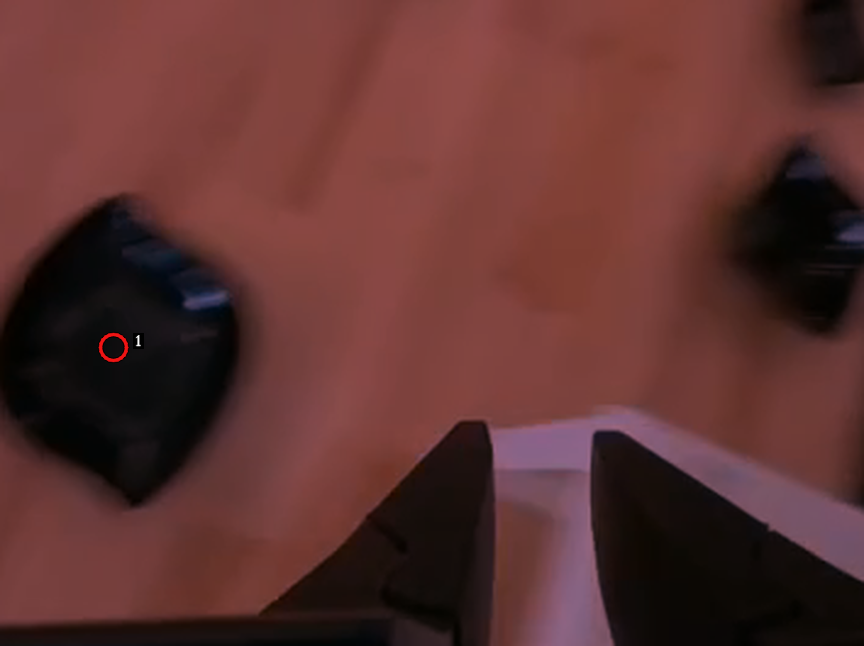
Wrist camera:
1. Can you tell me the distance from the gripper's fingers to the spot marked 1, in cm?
About 23 centimetres
